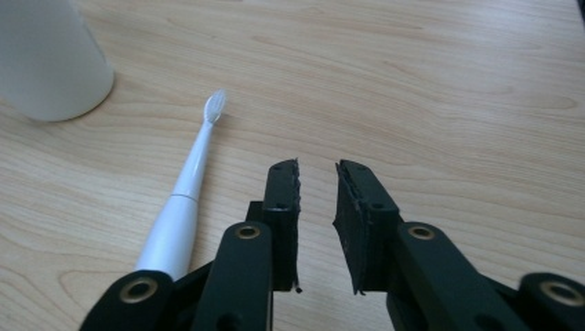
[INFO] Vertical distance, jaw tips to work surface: 64 mm
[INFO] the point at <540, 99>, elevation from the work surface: 0 mm
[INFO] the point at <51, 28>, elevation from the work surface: 61 mm
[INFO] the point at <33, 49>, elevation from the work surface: 56 mm
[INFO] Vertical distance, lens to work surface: 164 mm
